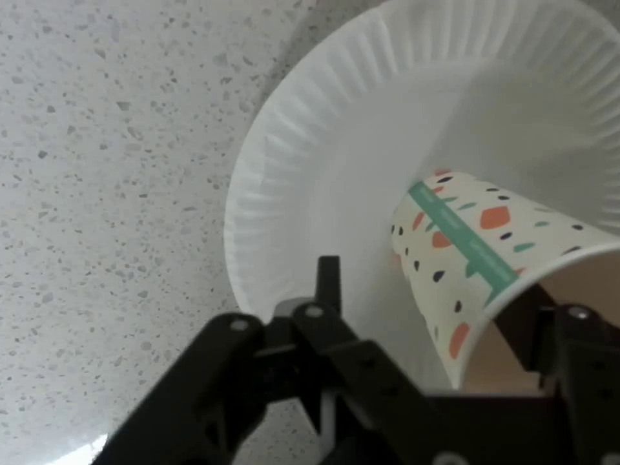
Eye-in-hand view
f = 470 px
Length of the straight line joining the surface at (136, 376) and the paper cup seen at (493, 220)? Give it in m. Return JSON.
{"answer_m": 0.20}
how far is it the surface at (542, 185) to the surface at (597, 368)
Give it in m. Return JSON.
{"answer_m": 0.18}
At what distance from the camera does the paper cup seen at (493, 220) appear? Give it in m. Return JSON.
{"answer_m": 0.17}
Which one is less deep in the scene, the surface at (597, 368) or the surface at (447, 55)? Return JSON.
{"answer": "surface at (597, 368)"}
At what distance from the camera does the surface at (604, 154) appear? Give it in m. Return JSON.
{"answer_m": 0.24}
Estimate how far the surface at (219, 208) lies from the surface at (447, 55) in the physical scene. Give it in m. Return JSON.
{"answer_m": 0.12}
